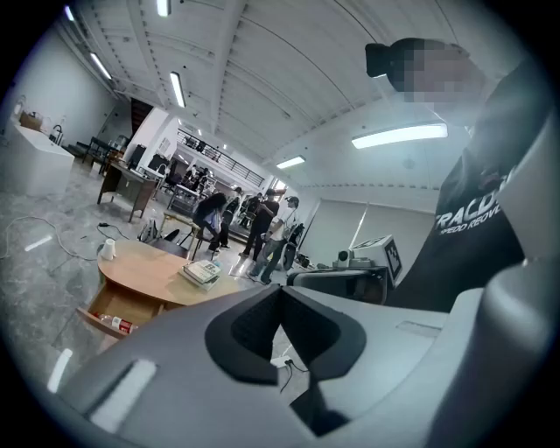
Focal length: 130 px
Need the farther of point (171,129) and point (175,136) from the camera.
Ranking point (171,129) and point (175,136) by depth, the farther comes out as point (175,136).

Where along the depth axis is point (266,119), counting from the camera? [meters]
Point (266,119) sits 2.37 m from the camera.

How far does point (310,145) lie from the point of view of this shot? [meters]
The camera is separated from point (310,145) by 2.62 m.

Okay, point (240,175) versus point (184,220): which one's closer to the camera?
Measured from the camera, the closer of point (240,175) and point (184,220) is point (184,220).

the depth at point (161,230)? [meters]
Point (161,230) lies at roughly 1.05 m from the camera.

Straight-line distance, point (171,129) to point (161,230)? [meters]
The actual distance between point (171,129) and point (161,230) is close to 5.47 m.

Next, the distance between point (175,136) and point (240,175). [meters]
As the crow flies, point (175,136) to point (240,175) is 3.96 m.

